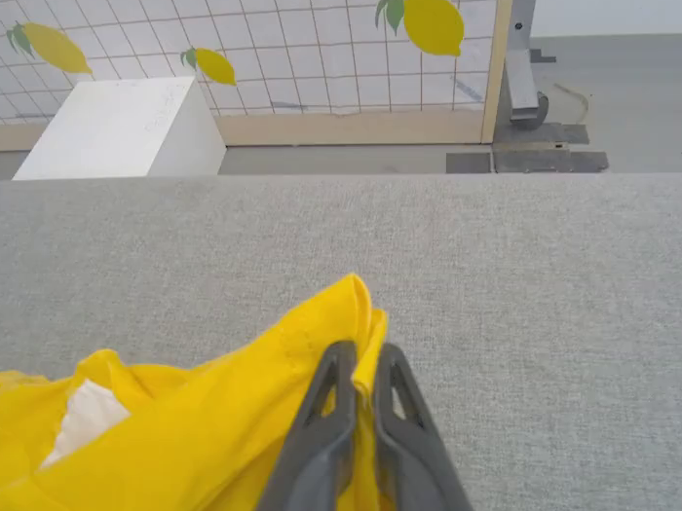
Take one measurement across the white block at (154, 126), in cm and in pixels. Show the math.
True size ≈ 26.5 cm
Edges: (44, 130), (215, 125)
Size in pixels = √((215 − 44)² + (130 − 125)²) = 171 px
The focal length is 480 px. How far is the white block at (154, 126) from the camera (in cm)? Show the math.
Distance = focal length × true size / size in pixels = 480 × 26.5 / 171 = 74.4 cm
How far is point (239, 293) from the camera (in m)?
0.247
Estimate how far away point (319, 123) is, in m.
0.818
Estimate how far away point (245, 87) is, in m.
0.775
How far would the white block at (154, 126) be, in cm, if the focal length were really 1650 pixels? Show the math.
Distance = focal length × true size / size in pixels = 1650 × 26.5 / 171 = 255.7 cm
